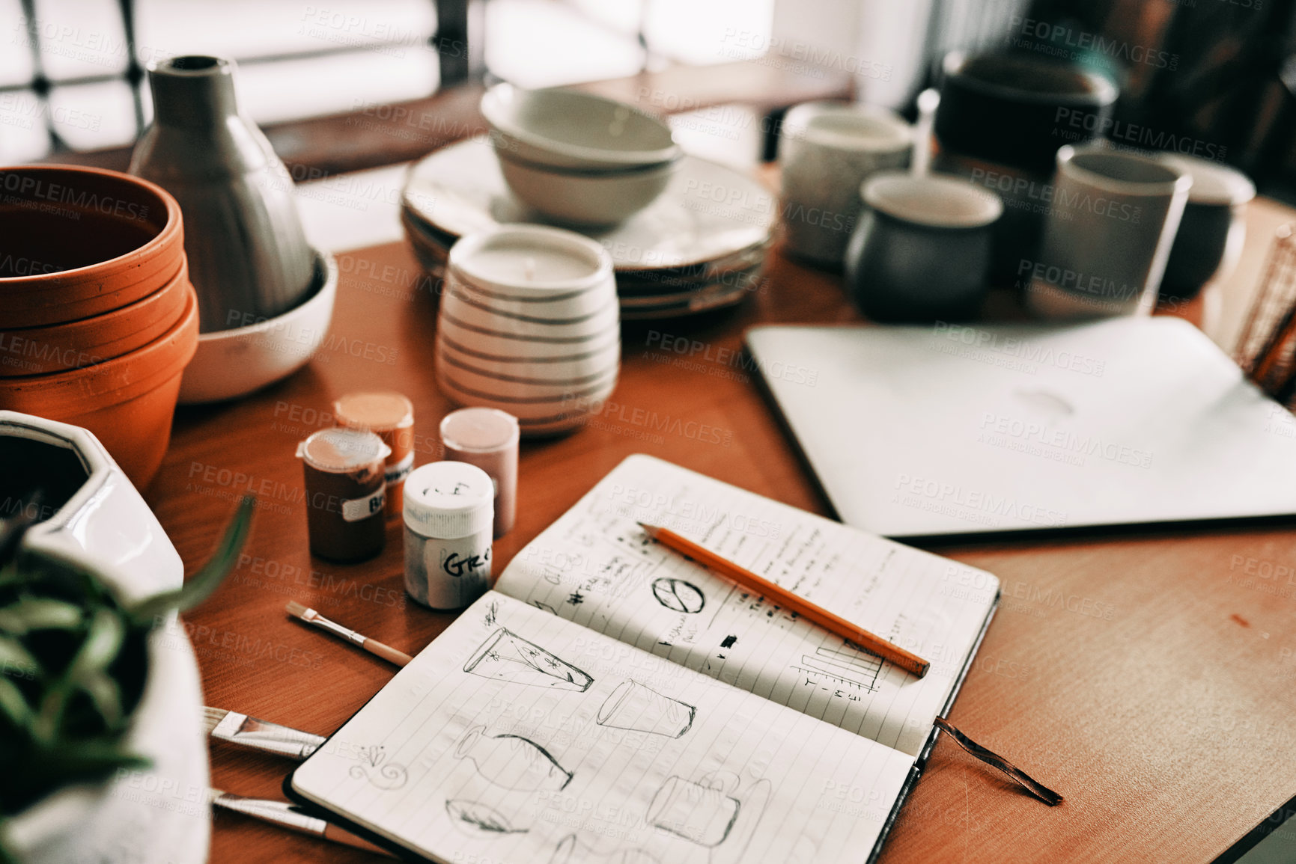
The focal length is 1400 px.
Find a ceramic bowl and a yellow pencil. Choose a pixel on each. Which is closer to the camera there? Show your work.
Ceramic bowl: at (574, 130), depth ~ 91.7 cm
Yellow pencil: at (790, 600), depth ~ 63.8 cm
Comparison: 63.8 < 91.7
Answer: yellow pencil
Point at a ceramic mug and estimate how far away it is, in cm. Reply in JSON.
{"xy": [1104, 235], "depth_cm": 88.5}
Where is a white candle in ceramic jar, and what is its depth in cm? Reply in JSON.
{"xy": [530, 327], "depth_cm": 71.5}
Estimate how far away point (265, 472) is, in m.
0.715
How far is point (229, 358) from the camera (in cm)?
72.5
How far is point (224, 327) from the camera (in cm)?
72.3
